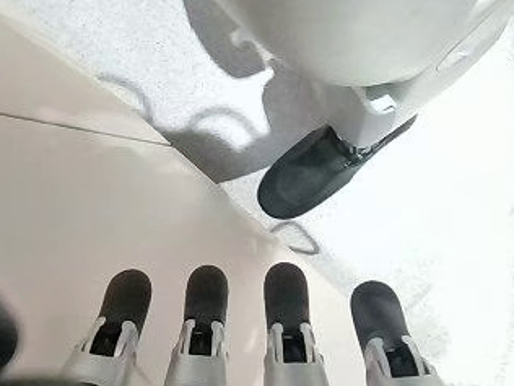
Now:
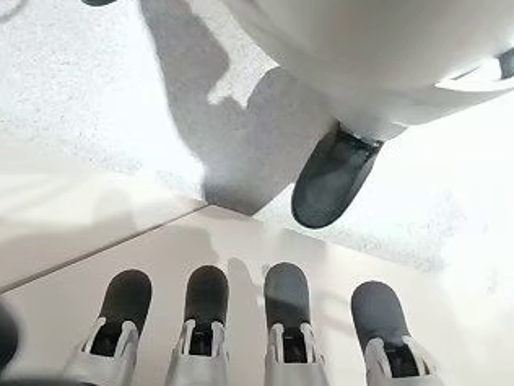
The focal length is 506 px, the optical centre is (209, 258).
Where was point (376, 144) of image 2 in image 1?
[358, 153]
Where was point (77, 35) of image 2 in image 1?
out of view
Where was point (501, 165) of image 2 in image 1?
[474, 229]
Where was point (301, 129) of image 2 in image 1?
[299, 113]
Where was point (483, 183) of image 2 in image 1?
[449, 239]
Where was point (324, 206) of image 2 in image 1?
[293, 197]
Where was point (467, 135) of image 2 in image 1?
[454, 187]
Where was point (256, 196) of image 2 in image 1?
[229, 161]
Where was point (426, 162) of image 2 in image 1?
[405, 196]
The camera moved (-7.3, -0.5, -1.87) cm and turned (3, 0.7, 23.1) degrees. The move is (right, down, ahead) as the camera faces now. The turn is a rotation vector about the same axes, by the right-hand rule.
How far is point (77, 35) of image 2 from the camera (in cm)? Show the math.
Same point in image 1: out of view, so can't triangulate
Depth by eye ≈ 55.4 cm
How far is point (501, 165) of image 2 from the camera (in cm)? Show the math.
Same point in image 1: (474, 229)
Lens distortion: too large to triangulate
Depth by eye ≈ 53.6 cm
